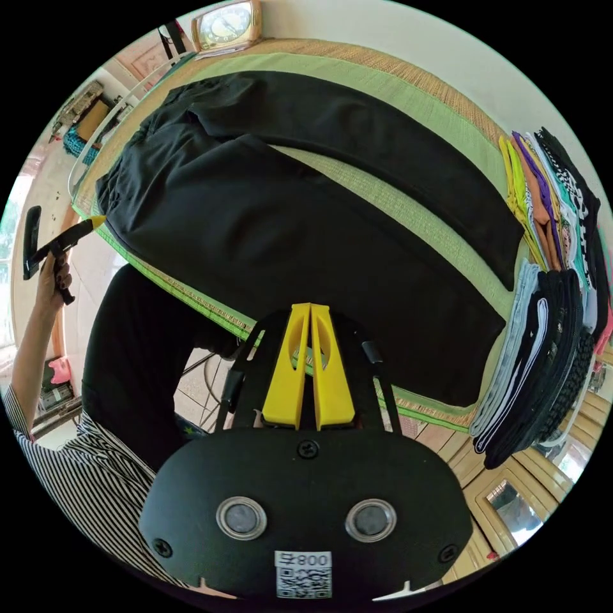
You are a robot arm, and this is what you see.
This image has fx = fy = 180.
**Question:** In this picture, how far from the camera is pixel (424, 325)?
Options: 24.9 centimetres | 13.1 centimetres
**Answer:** 24.9 centimetres

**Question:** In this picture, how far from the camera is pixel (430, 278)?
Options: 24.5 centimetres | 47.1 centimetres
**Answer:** 24.5 centimetres

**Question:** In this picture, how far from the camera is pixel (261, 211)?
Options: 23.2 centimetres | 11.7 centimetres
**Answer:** 23.2 centimetres

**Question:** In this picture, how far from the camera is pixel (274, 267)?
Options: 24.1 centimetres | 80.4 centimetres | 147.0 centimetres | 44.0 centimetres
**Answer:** 24.1 centimetres

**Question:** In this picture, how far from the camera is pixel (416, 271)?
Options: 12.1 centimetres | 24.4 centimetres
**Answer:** 24.4 centimetres

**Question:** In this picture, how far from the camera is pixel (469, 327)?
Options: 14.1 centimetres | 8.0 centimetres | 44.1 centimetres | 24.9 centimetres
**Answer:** 24.9 centimetres

